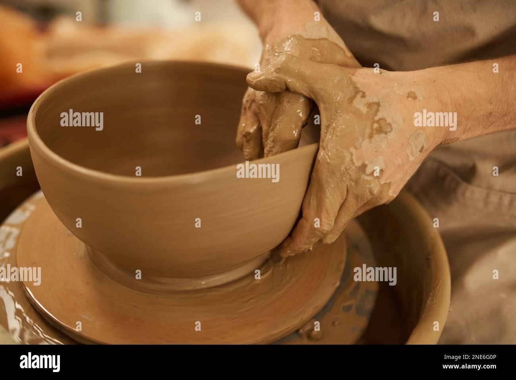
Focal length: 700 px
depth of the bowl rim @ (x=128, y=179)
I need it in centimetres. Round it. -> 57 centimetres
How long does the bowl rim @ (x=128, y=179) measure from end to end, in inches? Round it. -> 10 inches
